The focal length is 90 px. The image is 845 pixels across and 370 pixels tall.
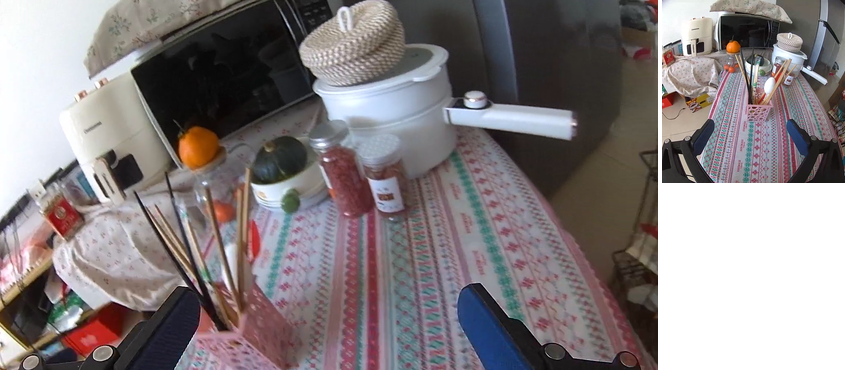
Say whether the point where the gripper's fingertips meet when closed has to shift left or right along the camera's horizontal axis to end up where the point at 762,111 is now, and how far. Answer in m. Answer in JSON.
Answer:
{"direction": "right", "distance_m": 0.031}

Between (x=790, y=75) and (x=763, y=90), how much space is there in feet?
0.729

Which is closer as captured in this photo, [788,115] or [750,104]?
[750,104]

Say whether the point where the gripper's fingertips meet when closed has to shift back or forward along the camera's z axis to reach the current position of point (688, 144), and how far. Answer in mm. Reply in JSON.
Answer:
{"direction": "back", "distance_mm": 79}

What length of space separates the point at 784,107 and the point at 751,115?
0.175 metres

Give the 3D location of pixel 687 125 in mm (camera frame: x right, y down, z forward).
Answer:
(-536, 273, 506)

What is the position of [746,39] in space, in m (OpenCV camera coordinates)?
(-0.044, -0.362, 0.528)

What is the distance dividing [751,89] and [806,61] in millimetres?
612

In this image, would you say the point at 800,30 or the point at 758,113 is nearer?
the point at 758,113

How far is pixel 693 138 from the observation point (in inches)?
2.31

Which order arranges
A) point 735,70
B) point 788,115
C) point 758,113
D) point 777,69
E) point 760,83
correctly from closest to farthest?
point 758,113
point 788,115
point 777,69
point 760,83
point 735,70

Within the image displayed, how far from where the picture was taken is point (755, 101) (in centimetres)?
28.8

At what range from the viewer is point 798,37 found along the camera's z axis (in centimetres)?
40.9

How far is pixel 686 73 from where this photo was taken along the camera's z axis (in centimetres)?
45.0

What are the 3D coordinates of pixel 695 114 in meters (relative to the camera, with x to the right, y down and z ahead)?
(-0.493, 0.191, 0.598)

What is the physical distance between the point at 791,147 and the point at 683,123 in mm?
772

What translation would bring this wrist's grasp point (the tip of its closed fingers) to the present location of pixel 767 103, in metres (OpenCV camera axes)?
(0.046, -0.005, 0.129)

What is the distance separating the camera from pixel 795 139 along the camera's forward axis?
0.259 feet

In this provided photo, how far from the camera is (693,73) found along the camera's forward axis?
47.6 cm

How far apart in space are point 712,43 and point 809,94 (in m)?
0.784

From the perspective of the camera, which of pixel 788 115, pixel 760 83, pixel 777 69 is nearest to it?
pixel 788 115

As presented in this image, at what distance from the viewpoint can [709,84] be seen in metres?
0.604

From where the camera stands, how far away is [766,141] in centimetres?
24.9

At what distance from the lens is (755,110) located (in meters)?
0.253

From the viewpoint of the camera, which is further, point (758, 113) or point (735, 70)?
point (735, 70)

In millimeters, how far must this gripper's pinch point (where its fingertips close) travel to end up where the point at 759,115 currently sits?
150

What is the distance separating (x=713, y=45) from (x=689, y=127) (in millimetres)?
686
